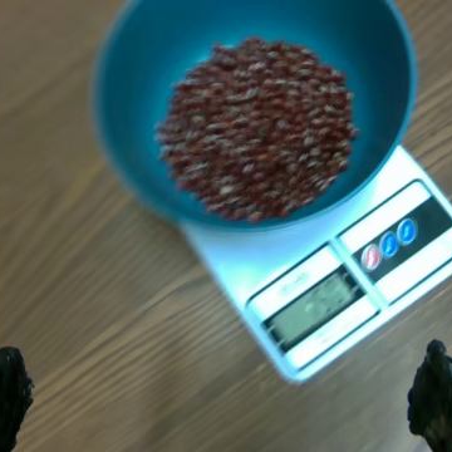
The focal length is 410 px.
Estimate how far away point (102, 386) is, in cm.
28.8
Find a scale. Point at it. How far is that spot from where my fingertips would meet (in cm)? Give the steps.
Where the fingertips would meet: pixel (223, 371), depth ≈ 9.5 cm
Scale: pixel (319, 278), depth ≈ 26.5 cm
Ahead = object depth - fingertip depth = 26.5 - 9.5 = 17.0 cm
Right of the fingertips ≈ 6.1 cm
Down from the fingertips ≈ 0.0 cm
Straight-line distance = sqrt(ahead^2 + right^2 + down^2) = sqrt(17.0^2 + 6.1^2 + 0.0^2) = 18.1 cm
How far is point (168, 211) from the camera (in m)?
0.203
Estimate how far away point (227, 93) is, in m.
0.262
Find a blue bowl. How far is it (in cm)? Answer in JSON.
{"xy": [166, 35], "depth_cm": 25.8}
